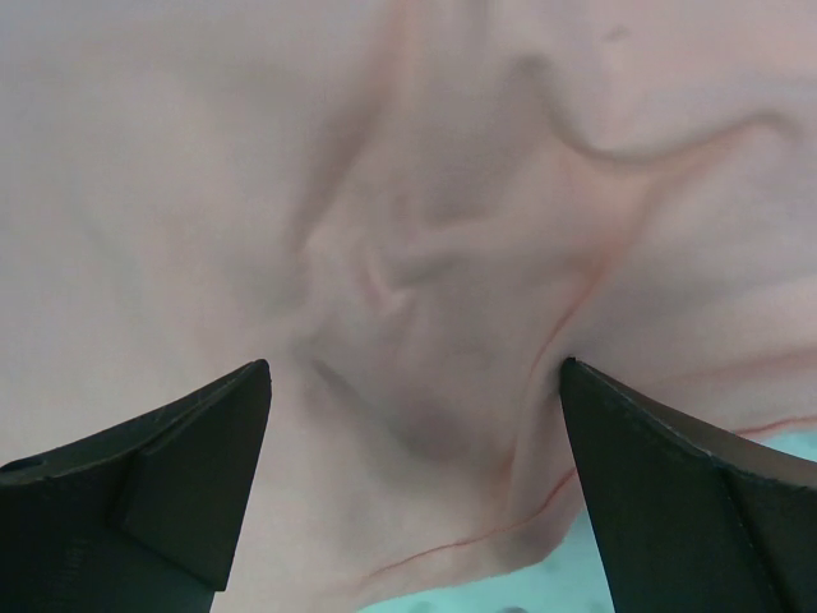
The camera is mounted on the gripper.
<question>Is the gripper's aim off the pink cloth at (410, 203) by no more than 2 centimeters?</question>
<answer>no</answer>
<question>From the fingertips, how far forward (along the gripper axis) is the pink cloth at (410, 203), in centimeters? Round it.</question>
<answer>4</answer>
